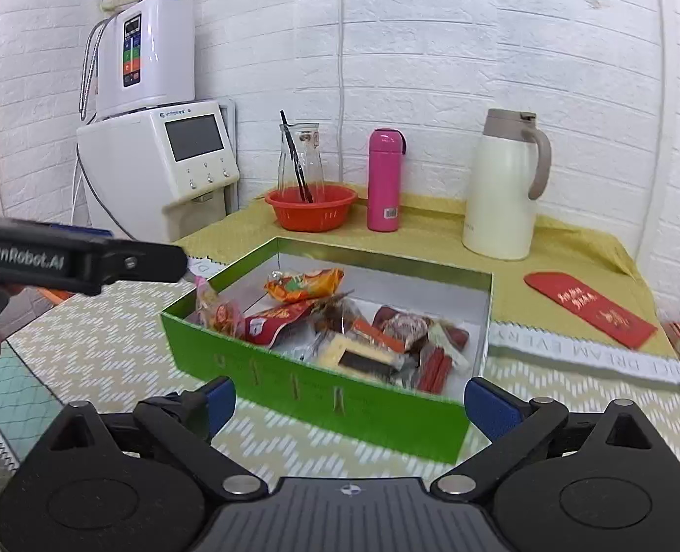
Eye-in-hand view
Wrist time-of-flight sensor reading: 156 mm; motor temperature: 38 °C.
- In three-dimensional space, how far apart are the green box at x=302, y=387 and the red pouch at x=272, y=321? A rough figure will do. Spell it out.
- eight centimetres
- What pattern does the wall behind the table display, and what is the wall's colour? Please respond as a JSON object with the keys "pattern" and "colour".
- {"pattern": "brick", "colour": "white"}
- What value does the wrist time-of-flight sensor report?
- The wrist time-of-flight sensor reports 156 mm.
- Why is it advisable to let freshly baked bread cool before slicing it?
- Cooling allows the crumb to set, so that the bread slices cleanly without becoming gummy.
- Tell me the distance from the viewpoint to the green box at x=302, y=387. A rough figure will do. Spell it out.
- twenty-six centimetres
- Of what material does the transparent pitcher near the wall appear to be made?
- Clear glass or plastic
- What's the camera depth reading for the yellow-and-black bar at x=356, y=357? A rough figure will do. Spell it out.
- thirty centimetres
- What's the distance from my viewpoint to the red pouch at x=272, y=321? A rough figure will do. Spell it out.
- thirty-two centimetres
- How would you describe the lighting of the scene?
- The scene is brightly and fairly evenly lit.
